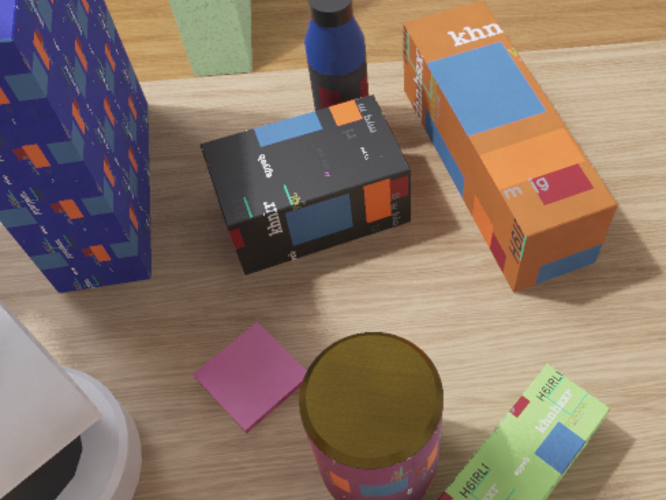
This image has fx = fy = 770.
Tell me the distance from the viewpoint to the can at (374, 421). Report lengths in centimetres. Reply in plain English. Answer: Approximately 38.2 cm.
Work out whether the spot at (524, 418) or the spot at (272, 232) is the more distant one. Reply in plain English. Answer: The spot at (272, 232), I'd say.
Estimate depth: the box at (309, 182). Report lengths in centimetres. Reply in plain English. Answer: About 52.3 cm from the camera.
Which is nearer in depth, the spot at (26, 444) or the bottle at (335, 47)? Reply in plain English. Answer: The closer one is the spot at (26, 444).
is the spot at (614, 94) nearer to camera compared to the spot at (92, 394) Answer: no
